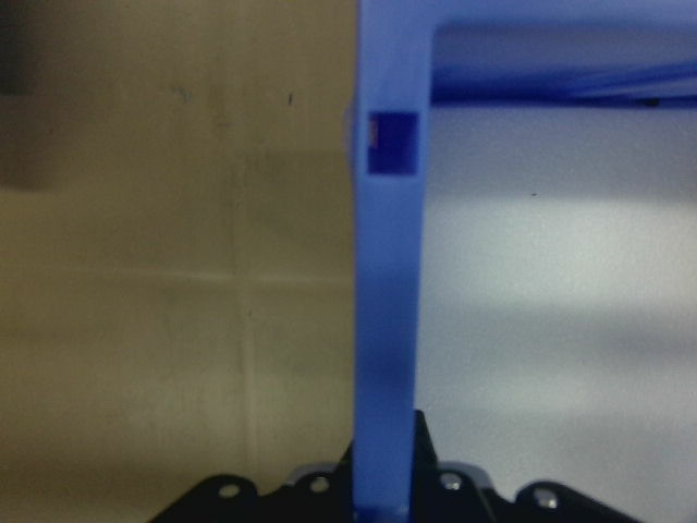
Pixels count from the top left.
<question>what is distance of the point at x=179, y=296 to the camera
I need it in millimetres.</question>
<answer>330mm.</answer>
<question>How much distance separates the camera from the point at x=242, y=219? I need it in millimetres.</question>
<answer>310mm.</answer>
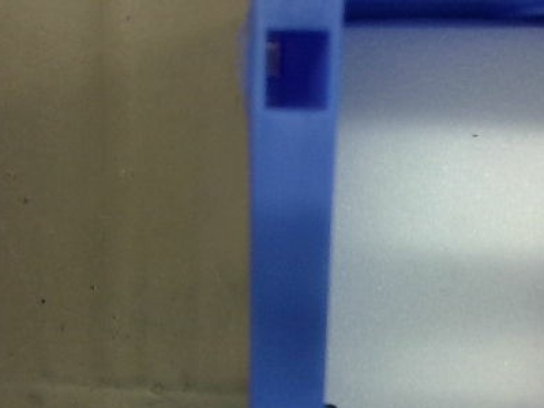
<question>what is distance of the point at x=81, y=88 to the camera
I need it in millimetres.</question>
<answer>221mm.</answer>
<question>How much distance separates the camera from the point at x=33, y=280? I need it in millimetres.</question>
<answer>237mm.</answer>
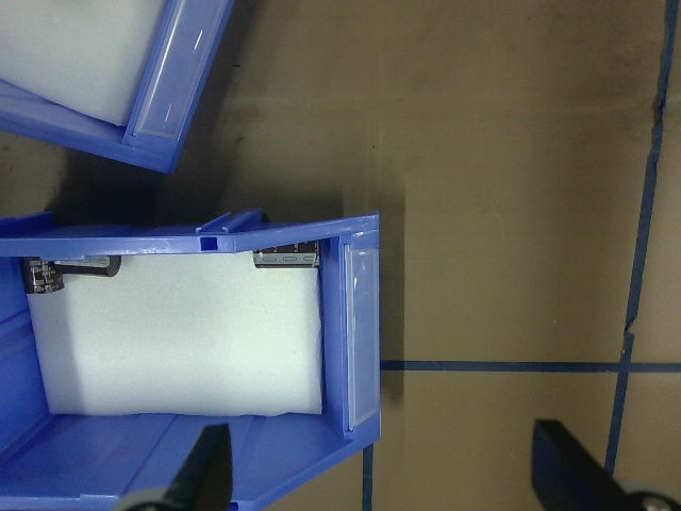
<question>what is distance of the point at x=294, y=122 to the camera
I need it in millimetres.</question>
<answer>421mm.</answer>
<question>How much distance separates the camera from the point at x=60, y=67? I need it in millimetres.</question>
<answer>342mm.</answer>
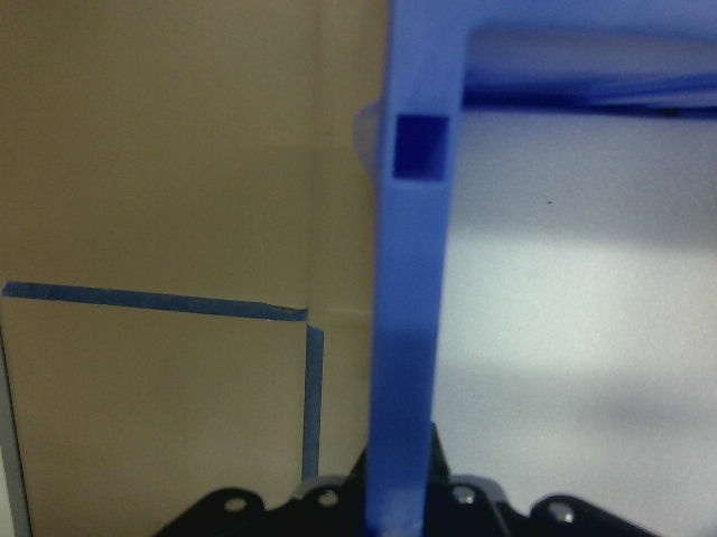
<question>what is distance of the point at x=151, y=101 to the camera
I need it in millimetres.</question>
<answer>270mm.</answer>
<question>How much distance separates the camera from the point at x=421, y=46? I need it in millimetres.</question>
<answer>72mm.</answer>
